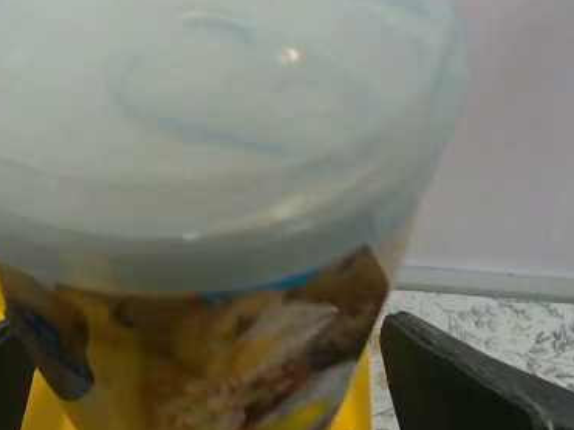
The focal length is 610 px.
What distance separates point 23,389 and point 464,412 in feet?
0.31

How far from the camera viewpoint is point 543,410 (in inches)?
3.45

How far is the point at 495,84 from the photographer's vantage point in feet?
1.57

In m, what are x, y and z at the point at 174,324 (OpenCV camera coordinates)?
(-0.013, 0.013, 0.069)

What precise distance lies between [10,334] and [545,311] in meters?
0.60

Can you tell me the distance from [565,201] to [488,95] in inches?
6.24

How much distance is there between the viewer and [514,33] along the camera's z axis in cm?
44.3

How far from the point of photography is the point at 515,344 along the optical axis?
60.2cm

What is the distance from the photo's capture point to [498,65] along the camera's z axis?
1.524 feet

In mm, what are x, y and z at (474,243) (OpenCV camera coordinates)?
(185, 30, 633)

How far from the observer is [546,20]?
436 millimetres

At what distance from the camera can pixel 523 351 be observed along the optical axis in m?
0.60

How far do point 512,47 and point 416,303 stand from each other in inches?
10.58

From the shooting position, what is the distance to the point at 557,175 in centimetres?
55.3

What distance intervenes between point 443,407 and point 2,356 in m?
0.09

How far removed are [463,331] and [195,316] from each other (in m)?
0.57

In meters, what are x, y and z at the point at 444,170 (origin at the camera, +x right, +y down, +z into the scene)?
(0.136, -0.038, 0.553)

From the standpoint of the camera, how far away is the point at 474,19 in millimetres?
436
